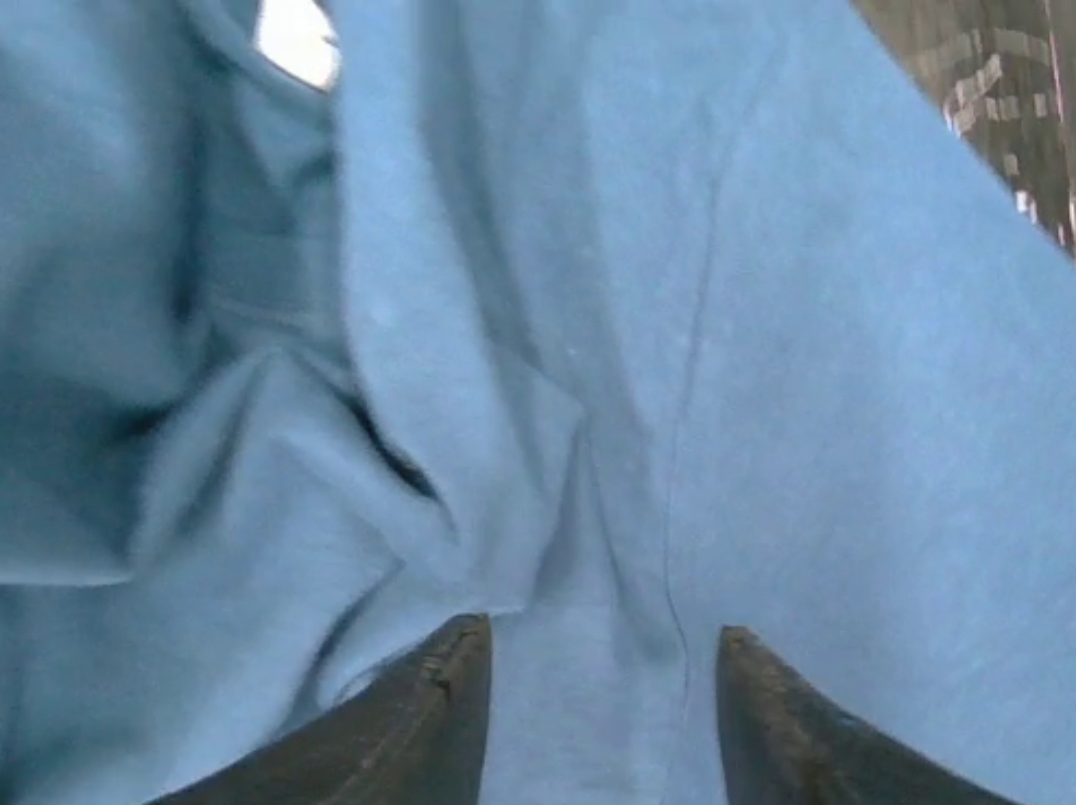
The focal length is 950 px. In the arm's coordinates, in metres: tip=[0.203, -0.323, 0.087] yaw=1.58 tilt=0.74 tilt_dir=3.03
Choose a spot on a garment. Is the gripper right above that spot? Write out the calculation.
Garment: pixel (843, 371)
Going straight down, the gripper lands at: (574, 575)
Gap right in the image ~ 0.063 m
Gap up in the image ~ 0.045 m
Image right, in the arm's axes = (cos(yaw), sin(yaw)) = (cos(1.58), sin(1.58)) = (-0.009, 1.000)
Image up, in the arm's axes = (-sin(yaw), cos(yaw)) = (-1.000, -0.009)
Move = gap right * image right + gap up * image up = 0.063 * (-0.009, 1.000) + 0.045 * (-1.000, -0.009) = (-0.046, 0.063) m
New position = tip + move = (0.203, -0.323) + (-0.046, 0.063) = (0.157, -0.260) m
Length of the move = sqrt((-0.046)**2 + 0.063**2) = 0.078 m
Lined up (within 0.02 m)? 0.078 >= 0.02, so no
